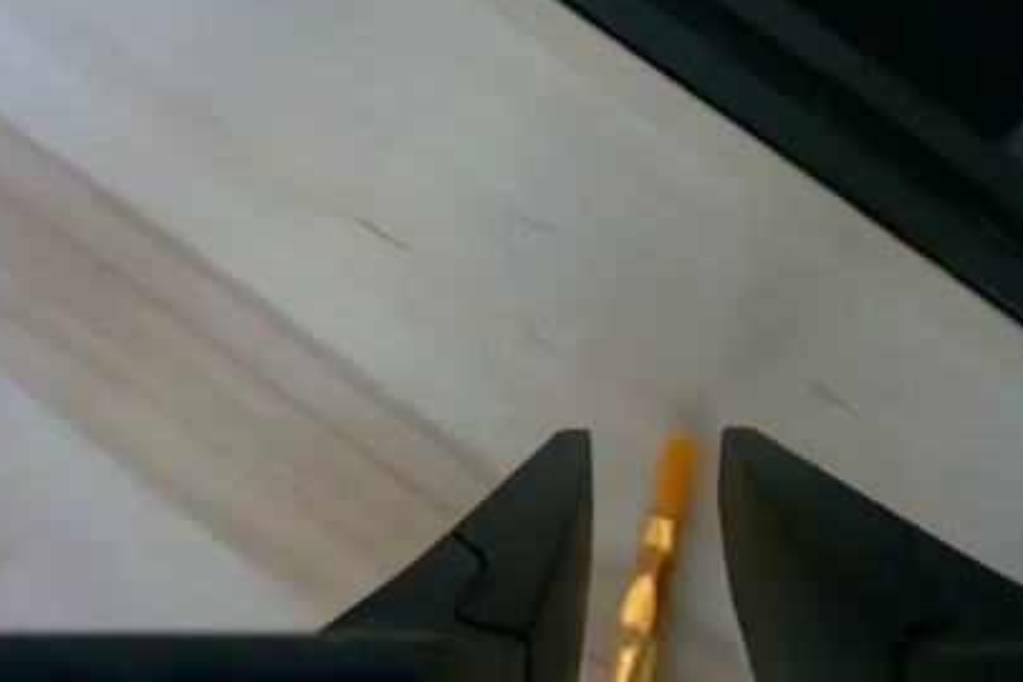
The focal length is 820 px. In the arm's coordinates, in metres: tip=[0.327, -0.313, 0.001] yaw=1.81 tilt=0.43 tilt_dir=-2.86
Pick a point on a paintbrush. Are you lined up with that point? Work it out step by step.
Paintbrush: pixel (647, 587)
Spot straight below the gripper: (653, 452)
Error right in the image ≈ -0.002 m
Error up in the image ≈ -0.019 m
Image right, in the arm's axes = (cos(yaw), sin(yaw)) = (cos(1.81), sin(1.81)) = (-0.237, 0.972)
Image up, in the arm's axes = (-sin(yaw), cos(yaw)) = (-0.972, -0.237)
Move = error right · image right + error up · image up = -0.002 · (-0.237, 0.972) + (-0.019) · (-0.972, -0.237) = (0.019, 0.003) m
Goal = tip + move = (0.327, -0.313) + (0.019, 0.003) = (0.346, -0.310) m
Distance to move = √(0.019² + 0.003²) = 0.019 m
Lined up (within 0.02 m)? 0.019 < 0.02, so yes
